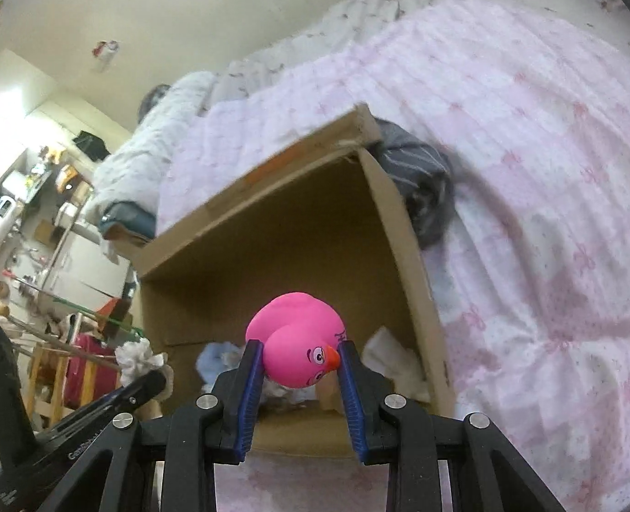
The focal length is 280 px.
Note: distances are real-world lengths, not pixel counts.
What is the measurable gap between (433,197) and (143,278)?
1.046 feet

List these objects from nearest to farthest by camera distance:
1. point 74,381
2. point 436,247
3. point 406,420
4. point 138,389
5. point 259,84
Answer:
point 406,420 < point 138,389 < point 436,247 < point 259,84 < point 74,381

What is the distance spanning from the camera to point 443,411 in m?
0.125

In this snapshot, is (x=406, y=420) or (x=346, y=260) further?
(x=346, y=260)

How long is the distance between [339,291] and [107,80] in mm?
1874

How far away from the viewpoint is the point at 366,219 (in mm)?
259

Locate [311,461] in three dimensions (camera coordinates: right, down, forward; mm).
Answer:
(-1, 194, 216)

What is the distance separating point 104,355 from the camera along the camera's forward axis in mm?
1428

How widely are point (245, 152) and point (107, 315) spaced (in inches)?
57.29

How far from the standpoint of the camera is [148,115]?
954 millimetres

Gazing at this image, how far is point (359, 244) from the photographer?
10.24 inches

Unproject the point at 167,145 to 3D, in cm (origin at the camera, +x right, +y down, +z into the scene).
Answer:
(-43.5, -33.9, 71.7)

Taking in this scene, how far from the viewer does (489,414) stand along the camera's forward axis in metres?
0.151

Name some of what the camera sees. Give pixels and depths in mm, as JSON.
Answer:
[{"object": "dark garment", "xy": [422, 189], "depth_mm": 246}, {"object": "pink duck", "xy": [298, 340], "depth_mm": 107}]

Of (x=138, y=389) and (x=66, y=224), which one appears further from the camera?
(x=66, y=224)

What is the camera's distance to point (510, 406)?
14.3 centimetres

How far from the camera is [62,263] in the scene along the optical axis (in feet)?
5.814

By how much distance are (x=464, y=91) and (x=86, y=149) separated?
3498mm
